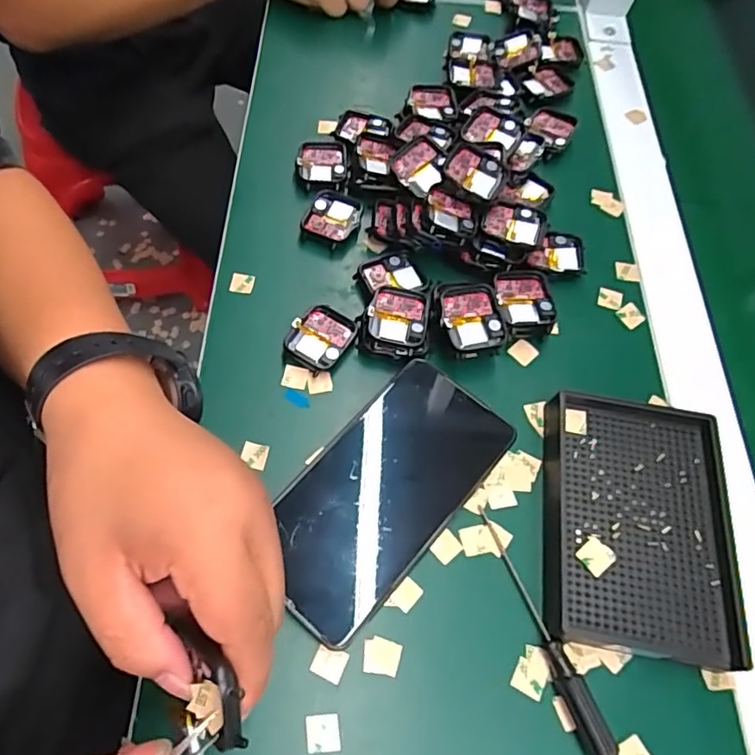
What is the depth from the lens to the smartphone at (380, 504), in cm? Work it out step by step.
Opposite edges: (465, 390), (287, 608)
Real span parallel to the image plane ≈ 15.9 cm
Span in the image = sqrt((465 - 287)^2 + (608 - 390)^2) = 281 px
Focal length ≈ 570 px
Depth = focal length * real span / span in the image = 570 * 15.9 / 281 = 32.3 cm
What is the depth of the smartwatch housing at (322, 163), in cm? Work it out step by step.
Opposite edges: (295, 163), (349, 163)
Real span parallel to the image plane ≈ 4.2 cm
Span in the image = 349 - 295 = 54 px
Depth = focal length * real span / span in the image = 570 * 4.2 / 54 = 44.3 cm
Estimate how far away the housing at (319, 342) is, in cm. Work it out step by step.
Opposite edges: (335, 311), (302, 366)
Real span parallel to the image plane ≈ 4.2 cm
Span in the image = sqrt((335 - 302)^2 + (366 - 311)^2) = 64 px
Depth = focal length * real span / span in the image = 570 * 4.2 / 64 = 37.4 cm
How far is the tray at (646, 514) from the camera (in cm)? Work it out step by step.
Opposite edges: (646, 405), (646, 655)
Real span parallel to the image plane ≈ 13.9 cm
Span in the image = 655 - 405 = 250 px
Depth = focal length * real span / span in the image = 570 * 13.9 / 250 = 31.7 cm
